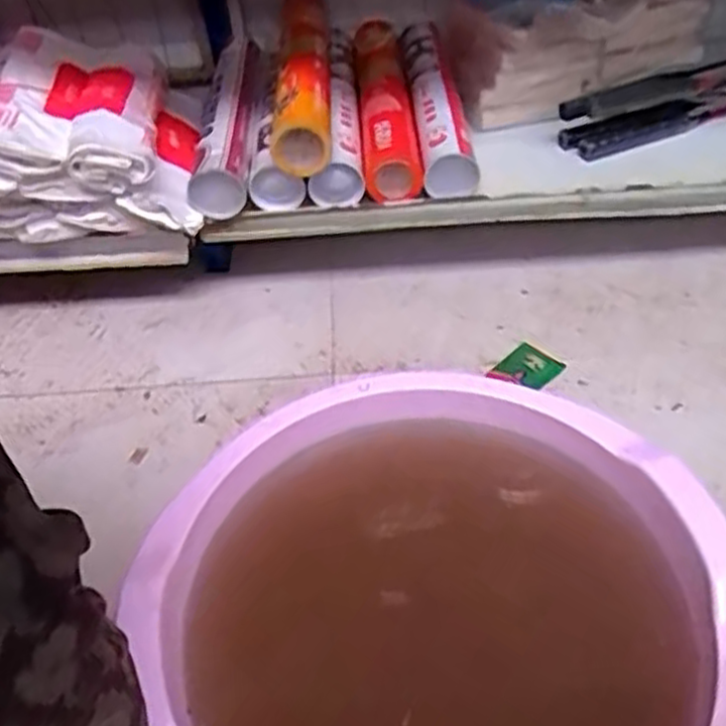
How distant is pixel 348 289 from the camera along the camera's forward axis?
946 mm

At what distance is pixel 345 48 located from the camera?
1.02 meters

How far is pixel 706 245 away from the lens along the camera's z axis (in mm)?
1082

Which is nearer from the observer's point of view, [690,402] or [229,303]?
[690,402]

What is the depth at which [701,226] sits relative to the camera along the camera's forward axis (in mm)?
1043

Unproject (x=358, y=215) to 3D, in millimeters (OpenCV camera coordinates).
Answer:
(-5, -168, 860)

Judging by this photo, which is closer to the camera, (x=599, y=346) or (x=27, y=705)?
(x=27, y=705)

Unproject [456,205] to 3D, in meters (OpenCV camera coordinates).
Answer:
(0.106, -0.179, 0.861)

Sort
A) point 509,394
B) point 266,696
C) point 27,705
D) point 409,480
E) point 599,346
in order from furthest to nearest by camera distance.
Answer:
1. point 266,696
2. point 409,480
3. point 599,346
4. point 509,394
5. point 27,705

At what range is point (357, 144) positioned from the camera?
0.87m

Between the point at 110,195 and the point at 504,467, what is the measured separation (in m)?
0.82

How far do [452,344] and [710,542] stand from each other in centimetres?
41.2

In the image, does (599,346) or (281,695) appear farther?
(281,695)

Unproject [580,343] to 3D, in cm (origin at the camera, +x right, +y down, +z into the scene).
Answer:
(25.9, -2.3, 90.2)

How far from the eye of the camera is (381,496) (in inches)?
53.18

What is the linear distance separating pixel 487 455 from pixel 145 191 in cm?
72.7

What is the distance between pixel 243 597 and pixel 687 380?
1.29m

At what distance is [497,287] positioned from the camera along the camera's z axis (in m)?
0.96

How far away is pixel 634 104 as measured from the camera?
3.335ft

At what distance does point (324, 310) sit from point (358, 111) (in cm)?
23.9

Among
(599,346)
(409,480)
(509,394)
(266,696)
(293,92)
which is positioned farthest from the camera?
(266,696)

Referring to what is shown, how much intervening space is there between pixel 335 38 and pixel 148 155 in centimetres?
39.9

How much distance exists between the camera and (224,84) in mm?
934
